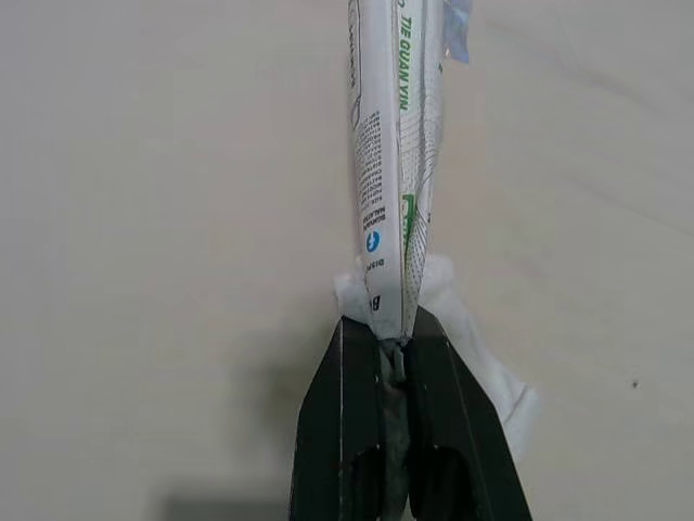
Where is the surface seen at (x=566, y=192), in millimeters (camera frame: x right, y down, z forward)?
(79, -22, 158)

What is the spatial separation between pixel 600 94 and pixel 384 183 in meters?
0.15

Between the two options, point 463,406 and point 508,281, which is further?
point 508,281

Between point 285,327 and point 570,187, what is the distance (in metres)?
0.12

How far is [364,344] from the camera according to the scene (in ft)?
0.26

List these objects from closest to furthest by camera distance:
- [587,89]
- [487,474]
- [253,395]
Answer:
[487,474] < [253,395] < [587,89]

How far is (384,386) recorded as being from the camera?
7.8 cm

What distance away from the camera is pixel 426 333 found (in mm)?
81

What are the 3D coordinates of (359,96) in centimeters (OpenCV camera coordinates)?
(0.3, -3.8, 10.7)

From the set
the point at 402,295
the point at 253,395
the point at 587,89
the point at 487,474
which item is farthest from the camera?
the point at 587,89

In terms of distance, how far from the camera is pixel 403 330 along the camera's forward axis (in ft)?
0.27

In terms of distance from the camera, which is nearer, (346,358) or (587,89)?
(346,358)

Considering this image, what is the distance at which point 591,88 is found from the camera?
193mm

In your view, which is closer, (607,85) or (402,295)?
(402,295)

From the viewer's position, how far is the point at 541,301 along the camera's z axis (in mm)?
128

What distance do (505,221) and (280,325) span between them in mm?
78

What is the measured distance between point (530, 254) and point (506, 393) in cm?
4.4

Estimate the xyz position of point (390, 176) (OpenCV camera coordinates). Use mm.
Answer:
(9, -16, 92)

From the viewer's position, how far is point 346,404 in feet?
0.22

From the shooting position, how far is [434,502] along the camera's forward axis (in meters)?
0.07

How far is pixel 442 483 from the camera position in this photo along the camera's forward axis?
0.210 feet

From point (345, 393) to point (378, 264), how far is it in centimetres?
2.6

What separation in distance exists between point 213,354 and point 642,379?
0.395 ft
